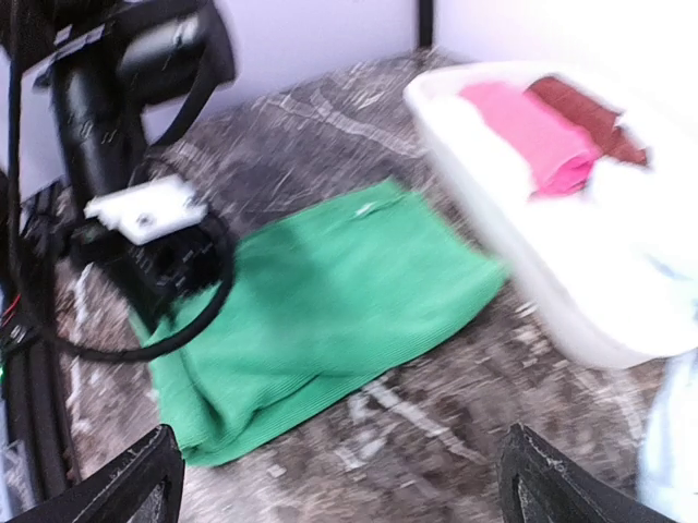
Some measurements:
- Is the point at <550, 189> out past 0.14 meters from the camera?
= yes
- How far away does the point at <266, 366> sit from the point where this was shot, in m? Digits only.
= 0.221
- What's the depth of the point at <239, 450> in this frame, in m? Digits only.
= 0.202
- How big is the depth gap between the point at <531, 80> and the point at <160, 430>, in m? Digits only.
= 0.295
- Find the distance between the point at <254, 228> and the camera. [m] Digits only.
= 0.337
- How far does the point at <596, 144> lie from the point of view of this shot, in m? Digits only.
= 0.301
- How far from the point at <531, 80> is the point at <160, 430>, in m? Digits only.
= 0.492
